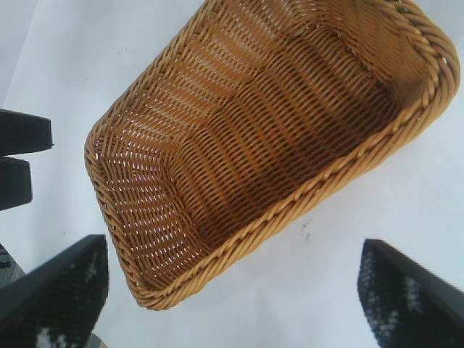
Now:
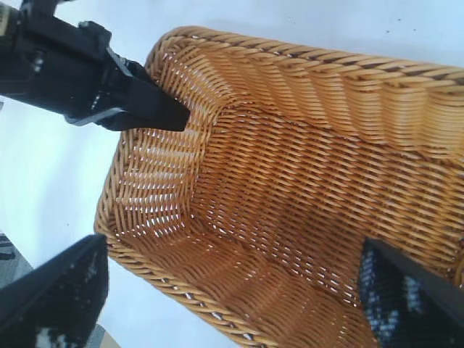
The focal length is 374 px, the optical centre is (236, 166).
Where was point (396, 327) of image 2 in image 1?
on the gripper
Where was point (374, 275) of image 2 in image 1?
on the gripper
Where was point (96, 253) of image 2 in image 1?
on the gripper
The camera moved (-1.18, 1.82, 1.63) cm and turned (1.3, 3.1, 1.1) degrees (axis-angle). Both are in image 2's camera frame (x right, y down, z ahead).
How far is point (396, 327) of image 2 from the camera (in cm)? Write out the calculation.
Match in image 1: it moves with the camera, so can't triangulate
Depth ≈ 10.1 cm
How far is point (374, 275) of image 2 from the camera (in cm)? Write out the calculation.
Match in image 1: it moves with the camera, so can't triangulate
Depth ≈ 11.2 cm
